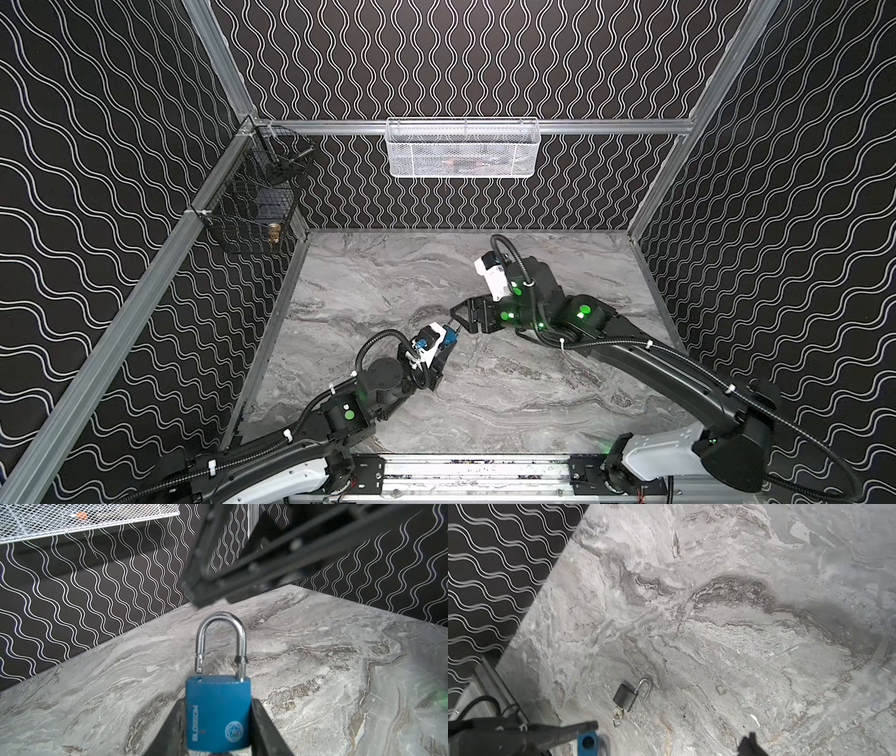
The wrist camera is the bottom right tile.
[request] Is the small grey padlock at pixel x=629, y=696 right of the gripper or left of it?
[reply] left
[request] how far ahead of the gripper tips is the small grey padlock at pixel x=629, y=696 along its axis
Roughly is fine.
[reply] 23 centimeters
